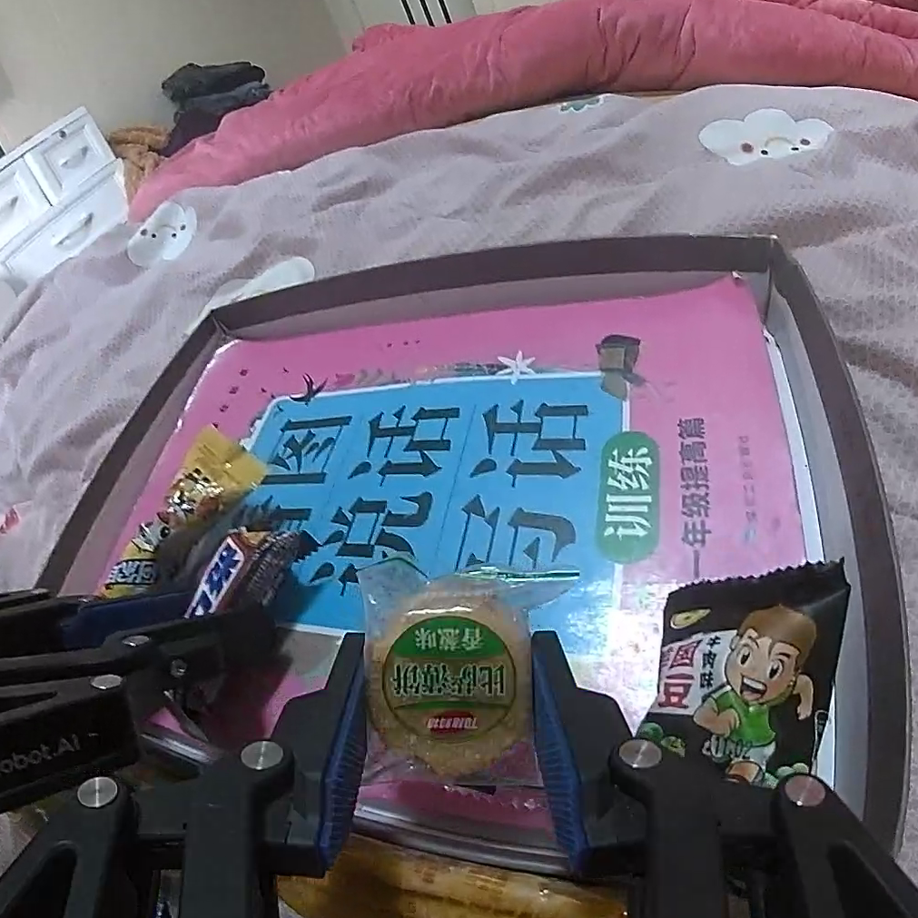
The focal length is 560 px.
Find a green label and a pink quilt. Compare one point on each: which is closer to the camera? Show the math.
Green label: at (628, 510), depth ~ 16.9 cm
Pink quilt: at (482, 64), depth ~ 48.0 cm
Compare the depths: 16.9 < 48.0
Closer: green label
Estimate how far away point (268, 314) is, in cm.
28.9
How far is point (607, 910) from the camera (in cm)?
7.8
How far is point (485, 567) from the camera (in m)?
0.172
